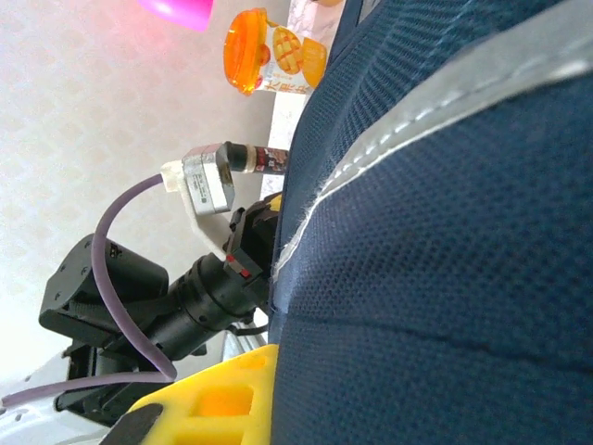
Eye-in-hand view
[request] i need the depth for pixel (80, 377)
Give it in centimeters. A rough figure will do.
[reply] 29 cm.
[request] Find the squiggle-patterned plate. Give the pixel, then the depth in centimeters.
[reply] No squiggle-patterned plate in view.
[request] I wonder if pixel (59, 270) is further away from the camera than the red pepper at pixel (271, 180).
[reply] No red pepper in view.
[request] Estimate the distance between the camera and the navy fabric at pixel (435, 278). Give it in centimeters. A rough figure will do.
[reply] 5 cm.
